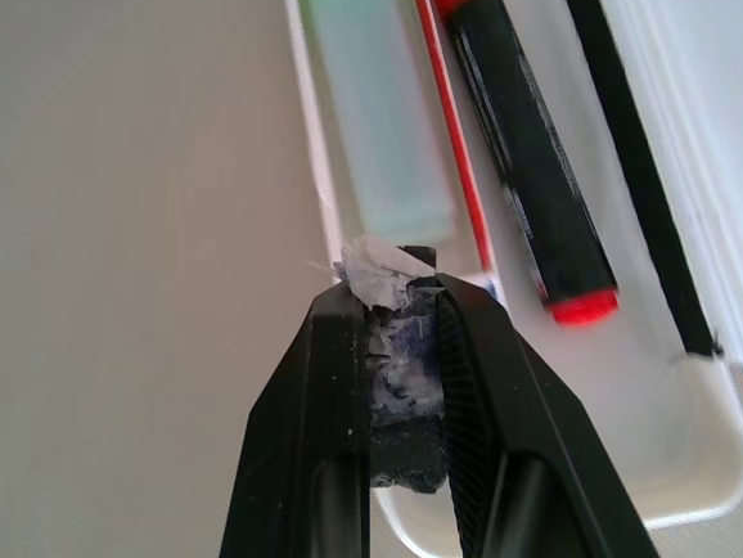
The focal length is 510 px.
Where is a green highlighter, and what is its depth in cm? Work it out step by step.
Location: (369, 85)
Edges: (321, 104), (420, 76)
Apparent size = √((420 − 321)² + (104 − 76)²) = 103 px
Actual size ≈ 3.0 cm
Distance = focal length × actual size ÷ apparent size = 510 × 3.0 ÷ 103 = 14.9 cm
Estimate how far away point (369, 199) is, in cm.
14.5
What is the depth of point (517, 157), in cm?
13.0
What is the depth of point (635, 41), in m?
0.140
